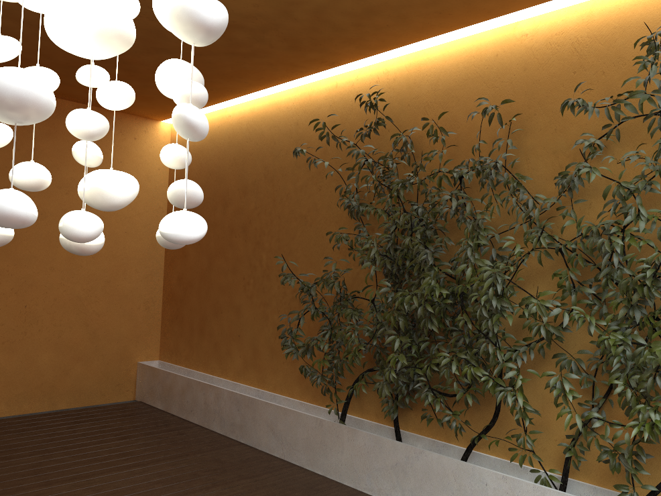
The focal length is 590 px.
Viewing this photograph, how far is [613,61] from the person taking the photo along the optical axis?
3.16 metres

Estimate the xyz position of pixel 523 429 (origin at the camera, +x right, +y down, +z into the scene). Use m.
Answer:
(1.05, 0.99, 3.24)

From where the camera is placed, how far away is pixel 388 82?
4297 mm

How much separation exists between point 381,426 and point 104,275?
3411 mm

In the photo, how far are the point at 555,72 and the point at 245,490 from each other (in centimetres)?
319

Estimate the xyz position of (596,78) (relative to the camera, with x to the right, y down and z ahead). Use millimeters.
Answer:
(1439, -916, 3217)

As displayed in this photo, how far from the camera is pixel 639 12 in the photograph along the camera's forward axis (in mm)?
3076

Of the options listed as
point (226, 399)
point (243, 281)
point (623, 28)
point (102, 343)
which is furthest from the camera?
point (102, 343)

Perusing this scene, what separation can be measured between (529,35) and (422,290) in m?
1.64

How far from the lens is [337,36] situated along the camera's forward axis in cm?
393

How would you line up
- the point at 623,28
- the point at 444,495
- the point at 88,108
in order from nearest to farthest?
the point at 88,108 → the point at 623,28 → the point at 444,495

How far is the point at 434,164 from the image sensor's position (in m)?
3.96

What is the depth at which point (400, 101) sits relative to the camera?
13.8 feet

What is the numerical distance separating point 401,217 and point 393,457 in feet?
4.96

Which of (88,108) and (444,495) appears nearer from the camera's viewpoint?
(88,108)

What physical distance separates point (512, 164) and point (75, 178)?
439 centimetres

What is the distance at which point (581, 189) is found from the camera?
10.6 ft

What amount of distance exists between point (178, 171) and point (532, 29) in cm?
407

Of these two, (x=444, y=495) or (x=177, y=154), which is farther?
(x=444, y=495)

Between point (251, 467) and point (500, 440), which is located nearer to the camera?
point (500, 440)

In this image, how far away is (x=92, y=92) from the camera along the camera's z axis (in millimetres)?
5473

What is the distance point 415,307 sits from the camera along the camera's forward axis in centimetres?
338

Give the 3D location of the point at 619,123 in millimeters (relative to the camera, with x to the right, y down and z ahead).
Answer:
(1512, -653, 3119)
